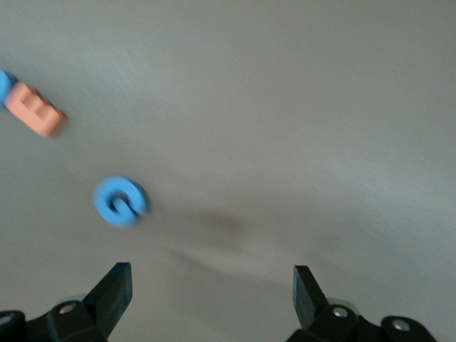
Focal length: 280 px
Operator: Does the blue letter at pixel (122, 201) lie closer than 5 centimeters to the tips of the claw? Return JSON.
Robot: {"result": false}
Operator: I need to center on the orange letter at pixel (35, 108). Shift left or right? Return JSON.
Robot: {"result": "left"}
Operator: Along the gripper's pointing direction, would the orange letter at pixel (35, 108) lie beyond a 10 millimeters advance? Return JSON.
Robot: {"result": true}
